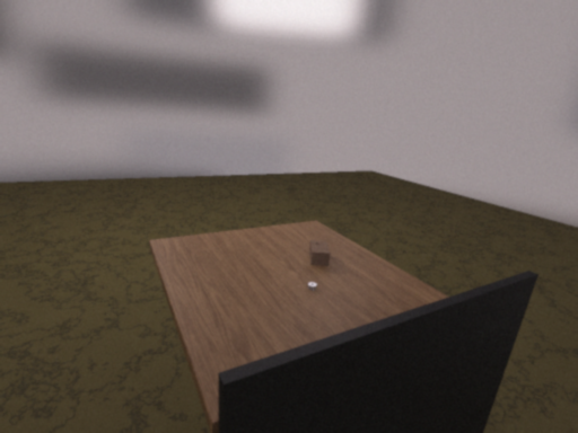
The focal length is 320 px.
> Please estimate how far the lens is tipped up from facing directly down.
approx. 72°
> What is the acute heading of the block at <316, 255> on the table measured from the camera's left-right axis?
approx. 90°
